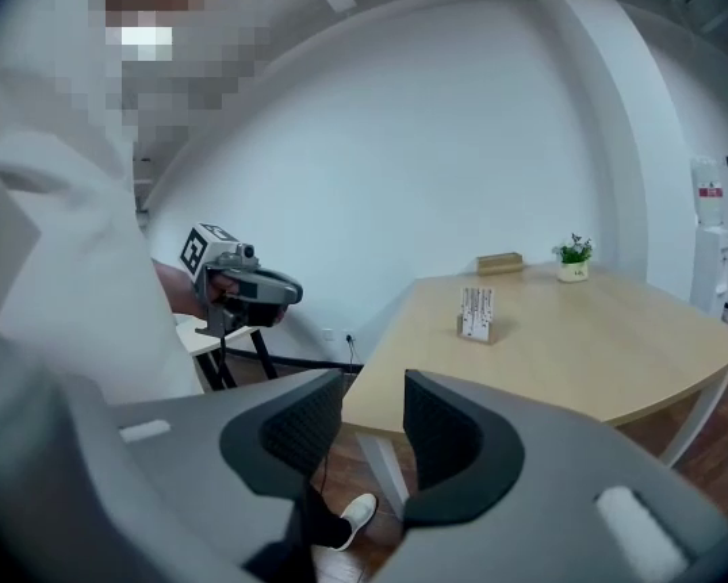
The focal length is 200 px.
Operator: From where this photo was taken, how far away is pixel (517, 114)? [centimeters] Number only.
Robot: 68.9
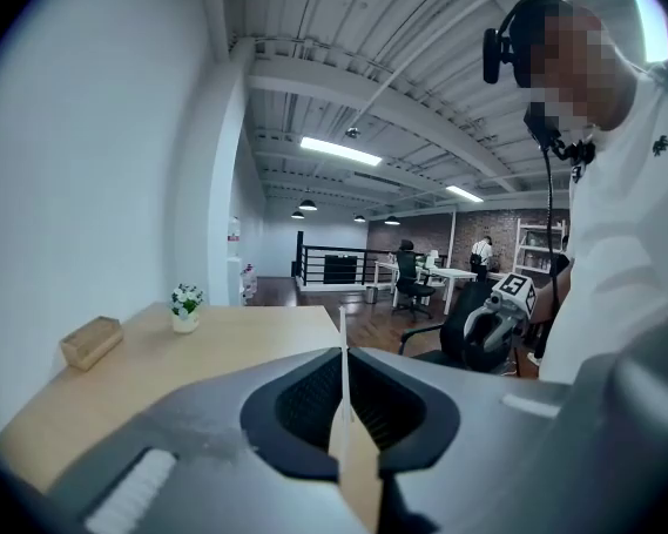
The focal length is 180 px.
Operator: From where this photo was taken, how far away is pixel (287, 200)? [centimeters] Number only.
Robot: 488.1
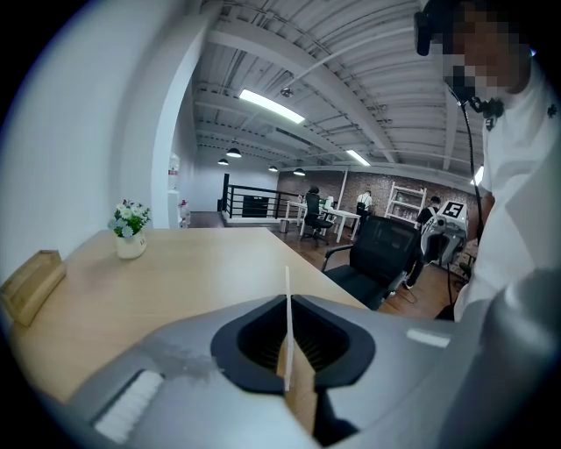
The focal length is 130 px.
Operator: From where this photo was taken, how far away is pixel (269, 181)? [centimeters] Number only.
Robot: 527.0
